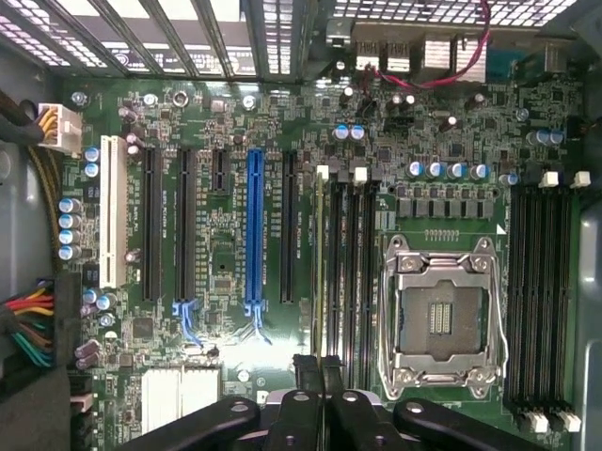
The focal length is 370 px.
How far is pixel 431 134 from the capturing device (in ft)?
0.751

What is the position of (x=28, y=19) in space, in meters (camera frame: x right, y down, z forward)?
(-0.117, -0.091, 0.158)

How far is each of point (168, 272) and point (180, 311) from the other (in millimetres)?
25

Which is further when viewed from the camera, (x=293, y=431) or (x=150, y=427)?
(x=150, y=427)

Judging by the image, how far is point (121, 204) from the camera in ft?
0.699

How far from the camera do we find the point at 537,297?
9.20 inches

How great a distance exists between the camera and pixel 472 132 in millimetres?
230

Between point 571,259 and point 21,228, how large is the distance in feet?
1.068

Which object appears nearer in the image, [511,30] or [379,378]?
[511,30]

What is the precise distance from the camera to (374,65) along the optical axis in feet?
0.690

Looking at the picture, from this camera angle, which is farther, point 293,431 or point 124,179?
point 124,179

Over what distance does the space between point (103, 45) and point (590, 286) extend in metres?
0.310

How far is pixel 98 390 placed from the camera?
0.222m

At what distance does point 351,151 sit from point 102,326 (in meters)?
0.184

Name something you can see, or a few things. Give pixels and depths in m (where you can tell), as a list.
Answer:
- cpu socket [441, 315]: 0.229 m
- ram [319, 263]
- motherboard [226, 254]: 0.224 m

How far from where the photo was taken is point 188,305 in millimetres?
212

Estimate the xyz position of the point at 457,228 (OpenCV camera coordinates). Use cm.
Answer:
(9.8, -0.1, 23.0)

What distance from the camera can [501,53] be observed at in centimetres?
21.4
